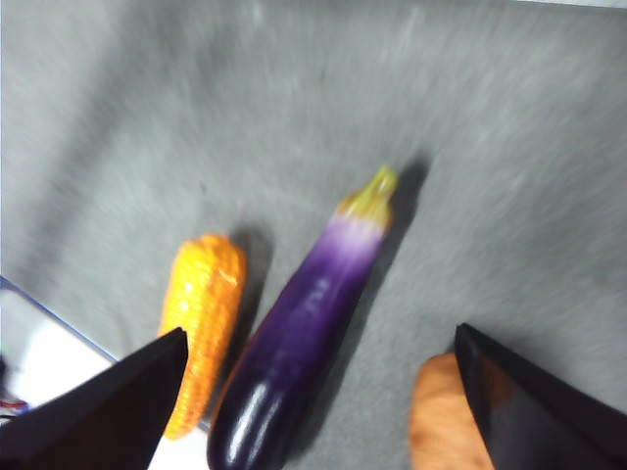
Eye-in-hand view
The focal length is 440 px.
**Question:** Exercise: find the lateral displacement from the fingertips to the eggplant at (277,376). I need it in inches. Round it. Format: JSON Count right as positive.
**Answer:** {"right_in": -1}

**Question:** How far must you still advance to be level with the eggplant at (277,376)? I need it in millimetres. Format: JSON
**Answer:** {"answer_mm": 75}

